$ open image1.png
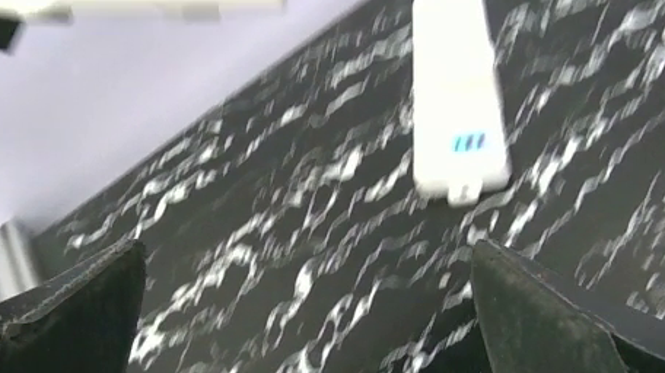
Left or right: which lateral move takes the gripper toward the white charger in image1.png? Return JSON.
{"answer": "right"}
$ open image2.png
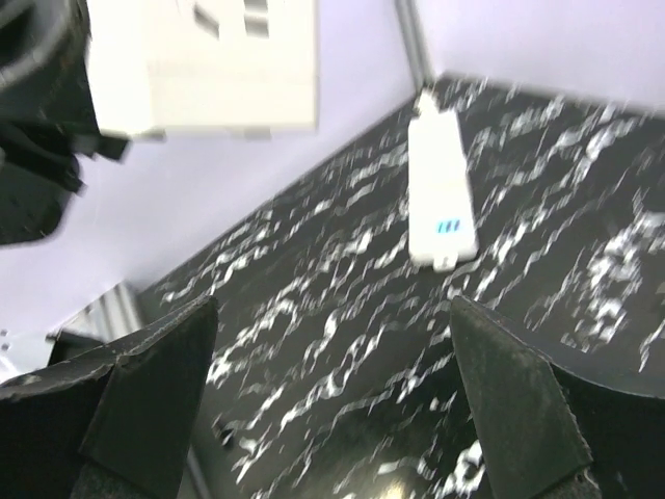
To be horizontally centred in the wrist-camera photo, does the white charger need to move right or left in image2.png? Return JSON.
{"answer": "left"}
